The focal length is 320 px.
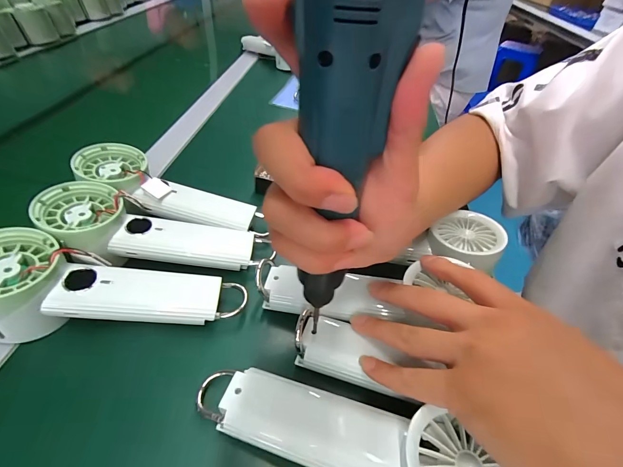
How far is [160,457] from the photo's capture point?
41.5 cm

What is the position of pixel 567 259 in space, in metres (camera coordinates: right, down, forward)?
(0.227, 0.023, 0.280)

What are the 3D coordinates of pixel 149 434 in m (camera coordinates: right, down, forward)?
(-0.226, 0.280, 0.439)

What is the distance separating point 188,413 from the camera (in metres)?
0.48

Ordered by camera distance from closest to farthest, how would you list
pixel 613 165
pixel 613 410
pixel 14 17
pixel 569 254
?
pixel 613 410 → pixel 613 165 → pixel 569 254 → pixel 14 17

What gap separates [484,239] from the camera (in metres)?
0.28

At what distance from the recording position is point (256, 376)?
21.3cm

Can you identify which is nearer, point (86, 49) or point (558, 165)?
point (558, 165)

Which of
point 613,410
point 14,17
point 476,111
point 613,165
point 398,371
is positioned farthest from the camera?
point 14,17

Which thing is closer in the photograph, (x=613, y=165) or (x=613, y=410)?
(x=613, y=410)

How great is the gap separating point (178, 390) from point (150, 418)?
0.164ft

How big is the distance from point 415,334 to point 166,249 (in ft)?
0.71

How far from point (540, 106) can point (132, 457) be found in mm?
594

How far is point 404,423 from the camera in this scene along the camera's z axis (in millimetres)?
188

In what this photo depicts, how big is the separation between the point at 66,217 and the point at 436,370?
0.997 feet

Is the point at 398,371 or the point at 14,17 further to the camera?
the point at 14,17

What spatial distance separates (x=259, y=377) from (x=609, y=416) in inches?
6.94

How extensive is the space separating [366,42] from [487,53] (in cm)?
113.7

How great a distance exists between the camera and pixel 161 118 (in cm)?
77.7

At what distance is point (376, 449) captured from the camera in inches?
7.03

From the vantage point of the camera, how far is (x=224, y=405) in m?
0.20

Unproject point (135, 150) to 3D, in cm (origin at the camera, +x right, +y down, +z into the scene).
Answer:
(-18.5, -8.7, 33.1)

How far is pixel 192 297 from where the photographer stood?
0.26 metres
